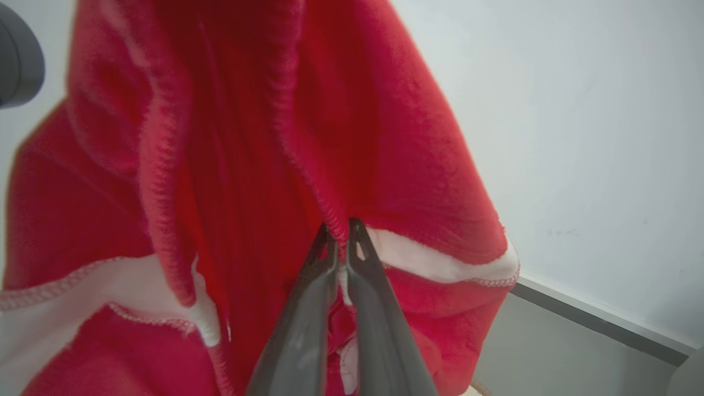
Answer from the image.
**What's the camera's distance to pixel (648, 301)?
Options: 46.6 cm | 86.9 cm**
46.6 cm

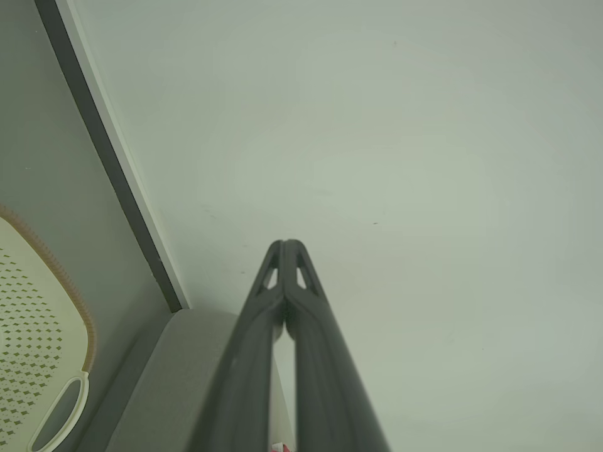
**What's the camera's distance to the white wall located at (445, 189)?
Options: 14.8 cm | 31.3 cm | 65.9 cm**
65.9 cm

